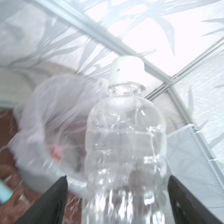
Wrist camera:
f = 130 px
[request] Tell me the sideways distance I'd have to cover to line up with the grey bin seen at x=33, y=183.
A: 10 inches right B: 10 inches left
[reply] B
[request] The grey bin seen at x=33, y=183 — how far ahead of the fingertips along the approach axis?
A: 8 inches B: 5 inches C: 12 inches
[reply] A
